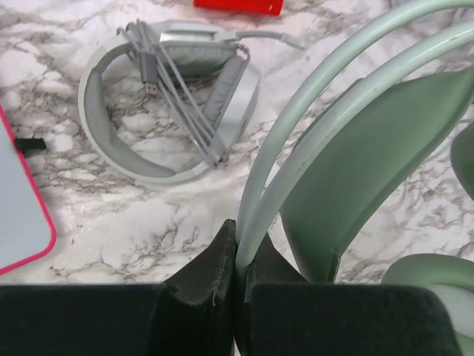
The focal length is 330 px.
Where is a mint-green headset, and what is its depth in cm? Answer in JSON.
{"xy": [389, 120], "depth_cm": 10.7}
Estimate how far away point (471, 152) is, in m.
0.17
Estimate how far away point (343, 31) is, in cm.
52.7
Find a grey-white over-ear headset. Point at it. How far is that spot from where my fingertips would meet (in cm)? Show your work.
Where the fingertips would meet: at (246, 227), depth ≈ 14.9 cm
Grey-white over-ear headset: at (177, 49), depth ≈ 34.7 cm
Ahead = object depth - fingertip depth = 34.7 - 14.9 = 19.8 cm
Right of the fingertips ≈ -8.3 cm
Down from the fingertips ≈ -16.4 cm
Straight-line distance = √(ahead² + right² + down²) = √(19.8² + (-8.3)² + (-16.4)²) = 27.0 cm
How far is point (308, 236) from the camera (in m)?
0.11
